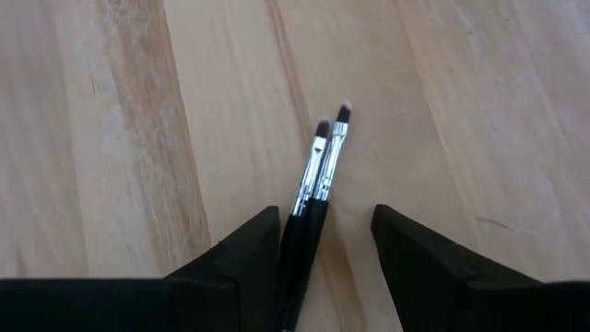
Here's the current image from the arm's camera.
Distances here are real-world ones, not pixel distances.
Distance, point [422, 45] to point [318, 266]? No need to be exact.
Roughly 8 cm

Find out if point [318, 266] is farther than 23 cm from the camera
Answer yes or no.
No

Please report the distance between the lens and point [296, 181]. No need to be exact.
Roughly 10 cm

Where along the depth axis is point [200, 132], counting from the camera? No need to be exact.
Roughly 10 cm

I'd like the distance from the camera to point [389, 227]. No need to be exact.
Roughly 9 cm

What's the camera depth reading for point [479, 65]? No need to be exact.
Roughly 10 cm

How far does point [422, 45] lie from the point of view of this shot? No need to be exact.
Roughly 10 cm

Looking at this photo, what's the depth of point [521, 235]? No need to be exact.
Roughly 10 cm

